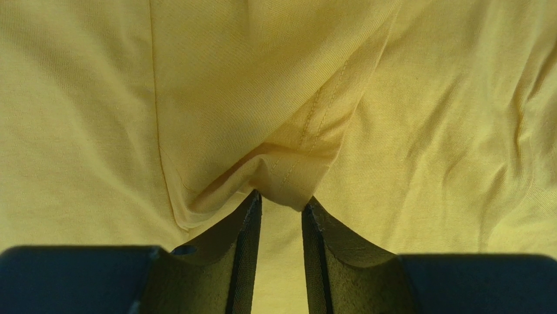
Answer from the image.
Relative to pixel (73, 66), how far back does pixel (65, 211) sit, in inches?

approximately 1.0 inches

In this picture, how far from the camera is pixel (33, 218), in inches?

approximately 6.0 inches

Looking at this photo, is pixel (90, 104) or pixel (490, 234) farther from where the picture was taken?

pixel (490, 234)

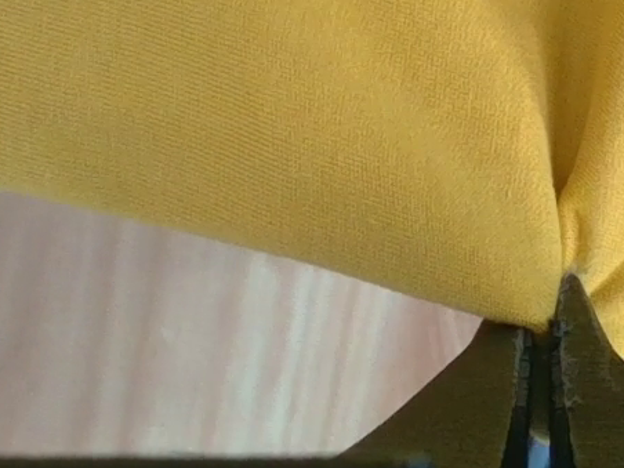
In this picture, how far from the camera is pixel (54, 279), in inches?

approximately 9.3 inches

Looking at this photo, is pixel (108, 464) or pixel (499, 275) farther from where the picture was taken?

pixel (499, 275)

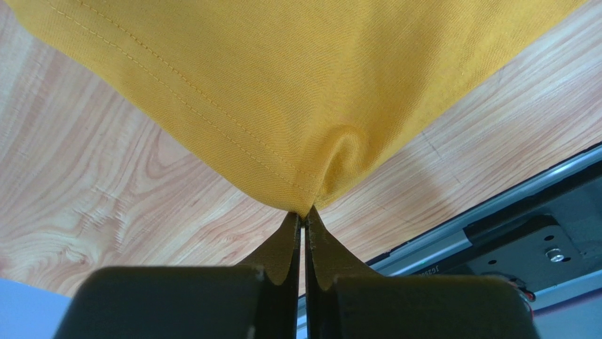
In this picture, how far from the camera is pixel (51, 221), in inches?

approximately 7.7 inches

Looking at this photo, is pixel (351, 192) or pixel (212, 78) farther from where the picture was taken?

pixel (351, 192)

